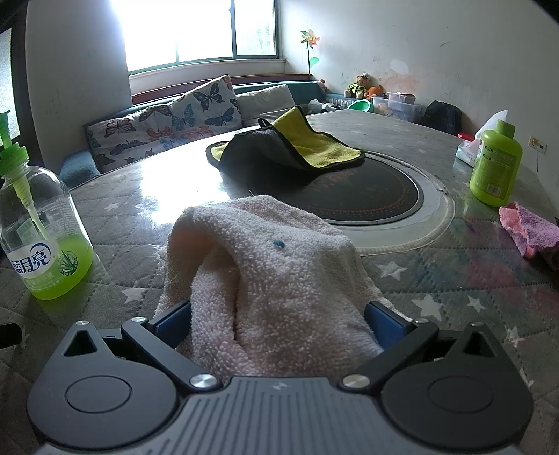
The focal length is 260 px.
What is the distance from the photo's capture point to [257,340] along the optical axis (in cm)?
9.6

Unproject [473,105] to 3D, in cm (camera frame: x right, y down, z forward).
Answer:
(169.8, -121.3, 157.6)

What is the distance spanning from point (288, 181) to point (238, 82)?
8.572 feet

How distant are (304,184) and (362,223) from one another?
109mm

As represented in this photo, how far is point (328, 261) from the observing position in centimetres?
12.1

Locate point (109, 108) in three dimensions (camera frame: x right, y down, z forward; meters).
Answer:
(-1.261, -0.991, 1.420)

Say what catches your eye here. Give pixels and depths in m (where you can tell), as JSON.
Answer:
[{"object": "green bottle", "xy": [495, 168], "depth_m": 0.251}, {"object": "pale pink towel", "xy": [273, 280], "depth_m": 0.105}, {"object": "round hotplate", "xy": [377, 199], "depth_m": 0.297}, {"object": "tissue pack", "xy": [471, 147], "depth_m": 0.388}, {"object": "pink rag", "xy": [531, 230]}, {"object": "yellow-and-black cloth", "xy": [289, 150], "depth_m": 0.344}]

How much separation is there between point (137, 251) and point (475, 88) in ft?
8.53

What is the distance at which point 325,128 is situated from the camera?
589mm

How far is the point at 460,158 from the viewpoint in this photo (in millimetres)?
429

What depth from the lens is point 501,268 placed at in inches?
7.24

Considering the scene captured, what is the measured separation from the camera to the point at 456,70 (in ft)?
4.97

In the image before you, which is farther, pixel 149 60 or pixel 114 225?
pixel 149 60

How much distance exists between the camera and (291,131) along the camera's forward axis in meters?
0.47

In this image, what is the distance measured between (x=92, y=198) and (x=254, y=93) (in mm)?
1990

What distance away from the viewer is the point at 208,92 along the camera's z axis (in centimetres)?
169.9

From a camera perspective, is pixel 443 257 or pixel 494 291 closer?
pixel 494 291

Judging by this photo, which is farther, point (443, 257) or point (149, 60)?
point (149, 60)
